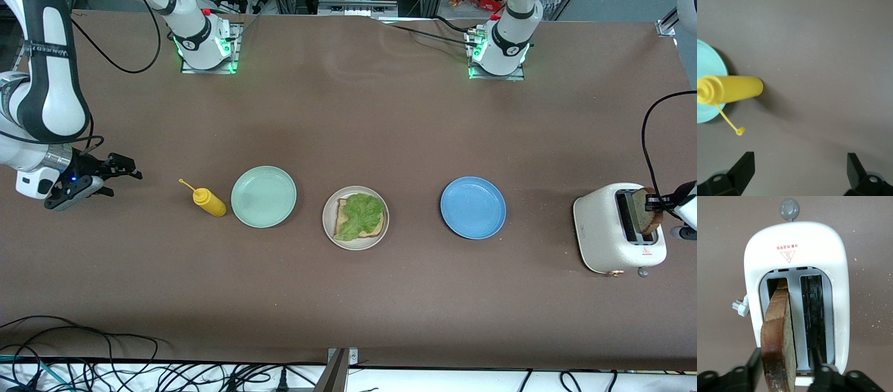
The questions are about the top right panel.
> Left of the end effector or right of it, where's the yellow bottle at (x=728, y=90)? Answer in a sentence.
Relative to the gripper, the yellow bottle at (x=728, y=90) is on the left.
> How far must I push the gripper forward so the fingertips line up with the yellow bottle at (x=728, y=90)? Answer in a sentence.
Measured along the approach axis, the fingertips are short of the yellow bottle at (x=728, y=90) by 9.5 centimeters.
